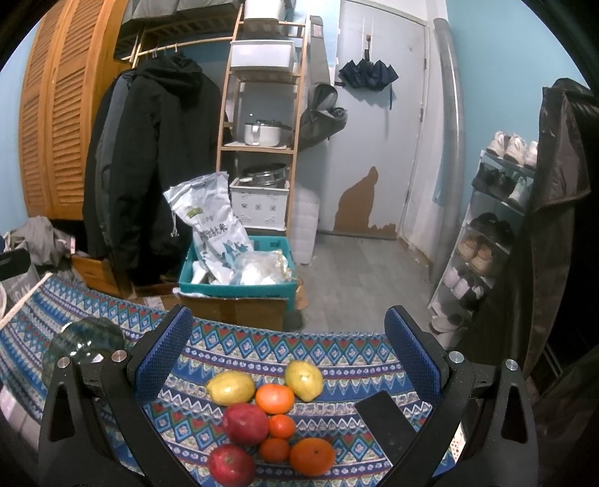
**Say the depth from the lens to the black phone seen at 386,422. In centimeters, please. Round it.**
29cm

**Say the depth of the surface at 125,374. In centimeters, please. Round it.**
5cm

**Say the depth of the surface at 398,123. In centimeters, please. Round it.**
144cm

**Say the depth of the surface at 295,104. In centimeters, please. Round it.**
99cm

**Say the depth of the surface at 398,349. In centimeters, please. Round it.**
9cm

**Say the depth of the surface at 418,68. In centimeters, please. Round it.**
121cm

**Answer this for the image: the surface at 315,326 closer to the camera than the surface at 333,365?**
No

